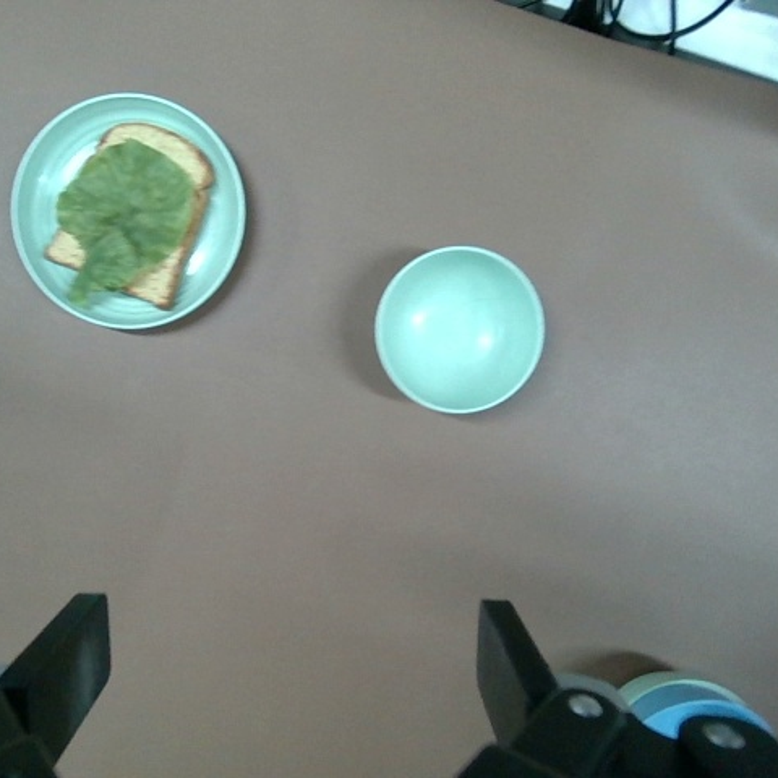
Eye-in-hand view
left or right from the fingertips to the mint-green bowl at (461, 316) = right
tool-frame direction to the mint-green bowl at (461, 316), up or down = up
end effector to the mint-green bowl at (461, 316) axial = 39.8cm
